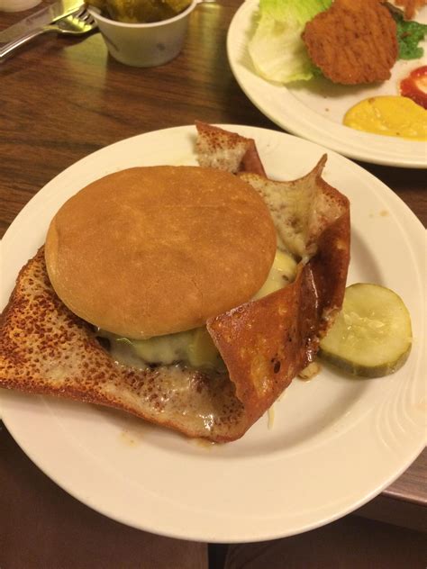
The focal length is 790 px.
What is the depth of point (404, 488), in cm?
35.9
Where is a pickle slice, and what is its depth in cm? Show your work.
Position in the image: (369, 332)
Edges: (350, 373), (388, 289)
Size in the image = √((388 - 350)² + (373 - 289)²) = 92 px
Actual size ≈ 4.5 cm
Distance = focal length × actual size / size in the image = 790 × 4.5 / 92 = 38.6 cm
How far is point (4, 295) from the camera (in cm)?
39.4
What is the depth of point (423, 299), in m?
0.393
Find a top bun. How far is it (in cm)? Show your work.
Position in the image: (158, 248)
Edges: (47, 266), (274, 230)
Size in the image = √((274 - 47)² + (266 - 230)²) = 230 px
Actual size ≈ 10.8 cm
Distance = focal length × actual size / size in the image = 790 × 10.8 / 230 = 37.1 cm
